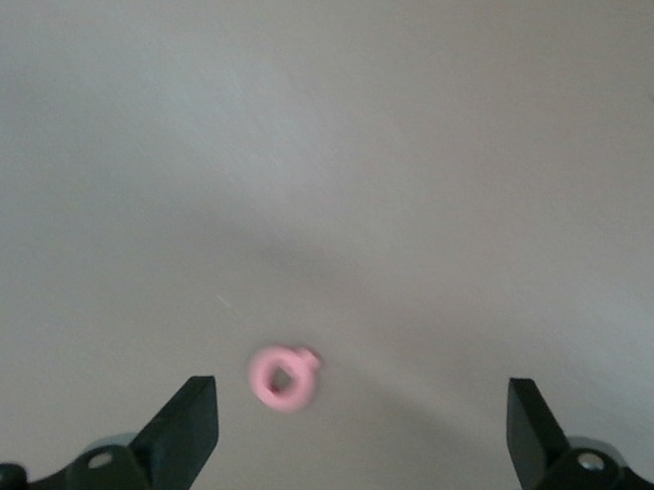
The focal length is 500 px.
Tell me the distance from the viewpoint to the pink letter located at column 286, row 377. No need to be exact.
28 cm
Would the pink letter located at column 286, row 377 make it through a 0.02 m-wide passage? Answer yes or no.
no
